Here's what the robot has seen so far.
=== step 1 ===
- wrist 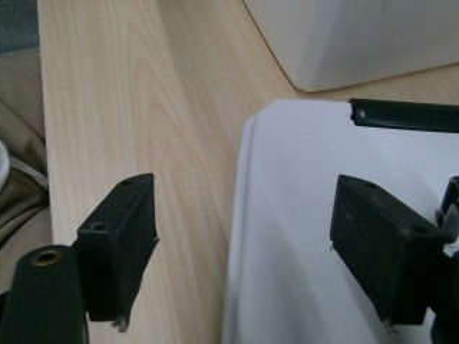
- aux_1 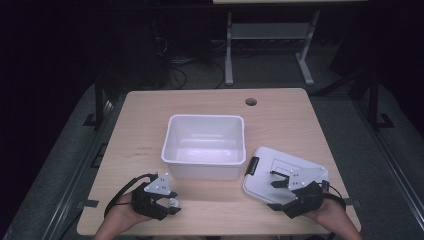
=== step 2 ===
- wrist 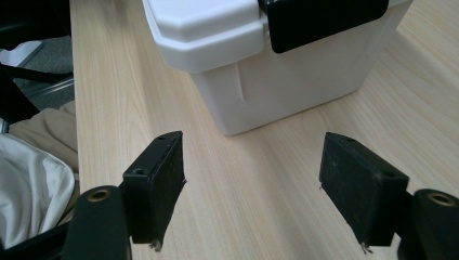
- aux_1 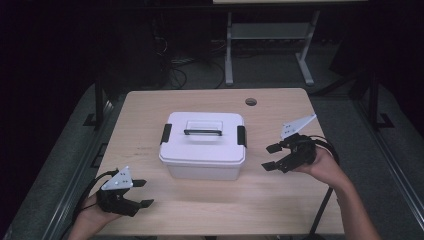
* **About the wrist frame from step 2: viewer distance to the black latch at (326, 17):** 4.7 inches.
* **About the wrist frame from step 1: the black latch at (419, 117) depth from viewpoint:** 6.4 inches.
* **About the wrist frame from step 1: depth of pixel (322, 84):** 7.8 inches.
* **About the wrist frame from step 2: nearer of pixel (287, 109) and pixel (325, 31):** Pixel (325, 31).
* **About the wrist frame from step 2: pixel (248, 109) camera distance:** 7.9 inches.
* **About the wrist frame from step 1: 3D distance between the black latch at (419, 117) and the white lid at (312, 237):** 3.5 inches.
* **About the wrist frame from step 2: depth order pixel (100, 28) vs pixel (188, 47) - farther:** Pixel (100, 28).
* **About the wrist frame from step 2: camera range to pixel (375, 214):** 2.7 inches.
